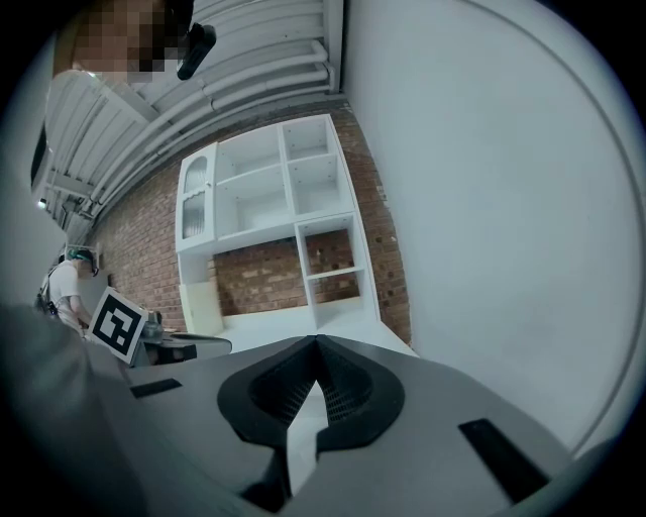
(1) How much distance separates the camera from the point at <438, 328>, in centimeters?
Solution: Roughly 60.7 centimeters from the viewpoint.
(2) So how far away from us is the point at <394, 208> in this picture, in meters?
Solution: It's roughly 0.888 meters from the lens.
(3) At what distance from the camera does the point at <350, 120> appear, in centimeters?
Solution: It's 101.4 centimeters away.
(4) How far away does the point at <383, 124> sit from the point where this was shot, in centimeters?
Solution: The depth is 70.0 centimeters.
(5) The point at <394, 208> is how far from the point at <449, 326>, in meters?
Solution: 0.723 meters or so.
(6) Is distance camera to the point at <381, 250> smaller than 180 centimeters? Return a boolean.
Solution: True
